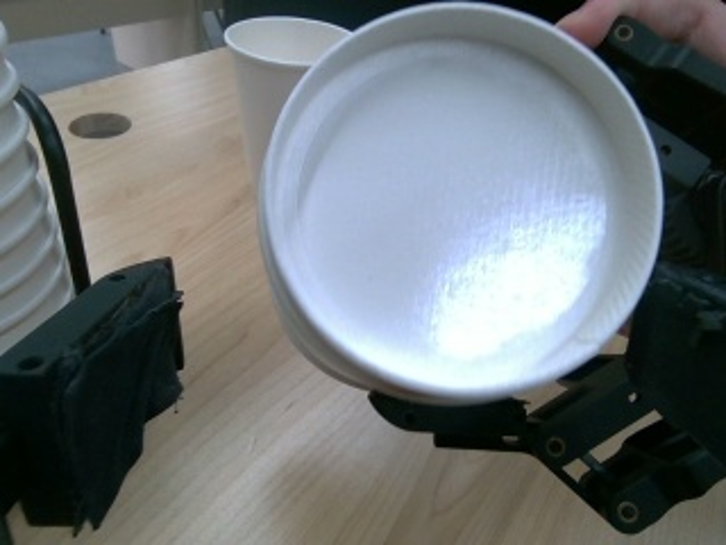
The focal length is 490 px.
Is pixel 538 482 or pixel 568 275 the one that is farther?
pixel 538 482

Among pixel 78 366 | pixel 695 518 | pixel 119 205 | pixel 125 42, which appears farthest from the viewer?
pixel 125 42

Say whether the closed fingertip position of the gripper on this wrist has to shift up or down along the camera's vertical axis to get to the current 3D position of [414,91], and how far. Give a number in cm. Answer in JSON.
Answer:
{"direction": "up", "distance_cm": 4.1}

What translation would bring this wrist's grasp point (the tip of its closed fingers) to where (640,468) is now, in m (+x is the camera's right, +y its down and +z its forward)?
(0.061, 0.042, 0.010)

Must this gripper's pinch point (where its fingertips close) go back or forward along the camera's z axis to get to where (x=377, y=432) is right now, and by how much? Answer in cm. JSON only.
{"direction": "forward", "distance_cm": 11.7}

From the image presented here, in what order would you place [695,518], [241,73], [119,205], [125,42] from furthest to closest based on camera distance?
[125,42]
[119,205]
[241,73]
[695,518]

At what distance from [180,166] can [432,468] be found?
29.1 cm

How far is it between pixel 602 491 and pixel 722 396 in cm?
6.4

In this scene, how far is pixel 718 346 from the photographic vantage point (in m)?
0.073

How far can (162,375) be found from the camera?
8.4 centimetres

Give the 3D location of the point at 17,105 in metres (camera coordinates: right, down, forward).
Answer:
(-0.112, -0.054, 0.155)

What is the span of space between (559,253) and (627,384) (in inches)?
2.40

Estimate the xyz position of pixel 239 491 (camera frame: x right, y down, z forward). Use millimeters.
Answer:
(-51, 90, 201)

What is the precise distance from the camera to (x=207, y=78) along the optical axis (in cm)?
51.7

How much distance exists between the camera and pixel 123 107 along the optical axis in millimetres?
443

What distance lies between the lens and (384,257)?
0.093 metres

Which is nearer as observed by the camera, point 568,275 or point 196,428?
point 568,275

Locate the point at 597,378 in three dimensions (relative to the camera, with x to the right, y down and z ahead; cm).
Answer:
(6.2, 2.8, 13.2)

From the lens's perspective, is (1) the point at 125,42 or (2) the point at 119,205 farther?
(1) the point at 125,42

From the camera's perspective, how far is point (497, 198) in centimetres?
8.2

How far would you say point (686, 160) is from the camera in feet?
0.415

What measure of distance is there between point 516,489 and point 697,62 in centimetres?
17.6

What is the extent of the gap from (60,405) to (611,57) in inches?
5.83

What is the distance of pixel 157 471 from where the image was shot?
7.99 inches

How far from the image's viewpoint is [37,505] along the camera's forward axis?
0.214 feet

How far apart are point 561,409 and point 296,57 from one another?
0.303m

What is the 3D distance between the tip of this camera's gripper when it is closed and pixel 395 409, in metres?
0.035
